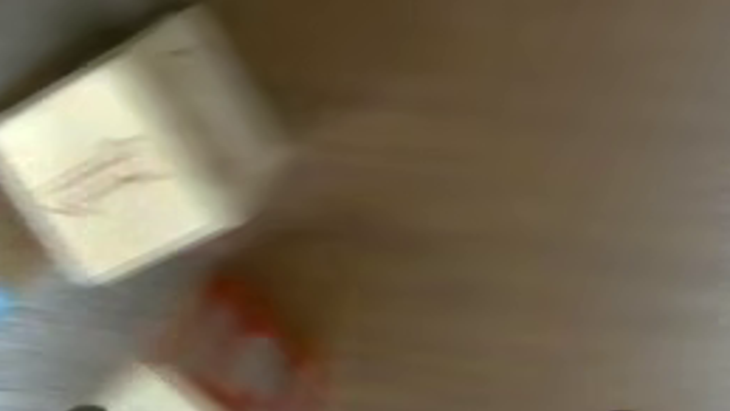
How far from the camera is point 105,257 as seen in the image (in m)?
0.15

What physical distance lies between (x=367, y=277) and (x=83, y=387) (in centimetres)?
7.4

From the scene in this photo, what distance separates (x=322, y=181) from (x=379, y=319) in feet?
0.10

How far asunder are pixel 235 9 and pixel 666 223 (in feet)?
0.28

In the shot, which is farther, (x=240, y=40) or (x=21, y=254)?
(x=21, y=254)

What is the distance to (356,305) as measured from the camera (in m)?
0.18

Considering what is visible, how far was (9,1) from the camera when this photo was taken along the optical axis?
16.8cm

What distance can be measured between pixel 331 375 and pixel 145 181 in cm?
6.7

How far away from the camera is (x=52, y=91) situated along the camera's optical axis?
0.466 feet

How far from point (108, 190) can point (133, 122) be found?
0.01m

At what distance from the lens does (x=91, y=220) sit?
15.1cm

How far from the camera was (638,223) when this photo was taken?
0.536 ft

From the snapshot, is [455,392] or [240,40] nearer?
[240,40]

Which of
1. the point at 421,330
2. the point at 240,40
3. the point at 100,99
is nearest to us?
the point at 100,99

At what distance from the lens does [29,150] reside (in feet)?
0.48

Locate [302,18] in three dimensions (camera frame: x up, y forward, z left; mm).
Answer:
(33, 158, 11)

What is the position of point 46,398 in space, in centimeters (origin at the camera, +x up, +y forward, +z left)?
(-4.4, 21.1, 7.2)

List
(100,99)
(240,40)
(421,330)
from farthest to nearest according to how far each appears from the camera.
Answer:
(421,330), (240,40), (100,99)

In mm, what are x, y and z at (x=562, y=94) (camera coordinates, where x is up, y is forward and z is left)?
(19, 155, -34)

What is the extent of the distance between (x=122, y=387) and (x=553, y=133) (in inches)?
3.51

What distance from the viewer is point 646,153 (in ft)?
0.52

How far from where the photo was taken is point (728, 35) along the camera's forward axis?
14.6 centimetres

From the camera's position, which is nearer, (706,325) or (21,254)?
(706,325)
